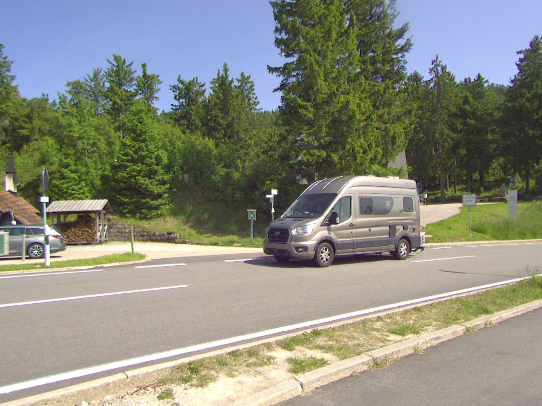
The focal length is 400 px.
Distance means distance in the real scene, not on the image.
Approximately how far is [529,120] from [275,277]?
2520 inches

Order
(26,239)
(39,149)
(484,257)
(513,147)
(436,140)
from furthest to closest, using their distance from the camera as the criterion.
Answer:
(436,140) > (513,147) > (39,149) > (26,239) > (484,257)

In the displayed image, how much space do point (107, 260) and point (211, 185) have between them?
20.4m

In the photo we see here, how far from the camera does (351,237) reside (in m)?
12.0

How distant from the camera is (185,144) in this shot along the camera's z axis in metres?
33.3

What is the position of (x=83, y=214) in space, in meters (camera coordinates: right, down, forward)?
(-12.79, 0.78, 26.36)

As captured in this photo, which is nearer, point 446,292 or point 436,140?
point 446,292

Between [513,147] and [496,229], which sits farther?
[513,147]

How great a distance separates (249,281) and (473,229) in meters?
26.2

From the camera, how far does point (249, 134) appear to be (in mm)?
71034

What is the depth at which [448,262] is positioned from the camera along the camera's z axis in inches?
471

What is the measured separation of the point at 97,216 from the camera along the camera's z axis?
26.4 meters

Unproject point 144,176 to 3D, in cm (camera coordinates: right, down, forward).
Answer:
(-922, -186, 2836)

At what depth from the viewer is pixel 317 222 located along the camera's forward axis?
448 inches

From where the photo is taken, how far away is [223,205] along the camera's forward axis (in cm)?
2973

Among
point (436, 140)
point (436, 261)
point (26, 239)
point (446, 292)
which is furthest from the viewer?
point (436, 140)

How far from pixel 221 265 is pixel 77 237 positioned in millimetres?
18514

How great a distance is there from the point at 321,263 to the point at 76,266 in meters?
6.74

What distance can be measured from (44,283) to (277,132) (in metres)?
22.6

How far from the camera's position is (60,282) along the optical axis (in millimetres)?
7695

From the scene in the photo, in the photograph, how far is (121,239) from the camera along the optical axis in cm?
2671

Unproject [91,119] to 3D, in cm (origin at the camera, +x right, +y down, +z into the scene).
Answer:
(-1440, -644, 3108)

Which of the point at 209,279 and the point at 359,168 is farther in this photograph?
the point at 359,168
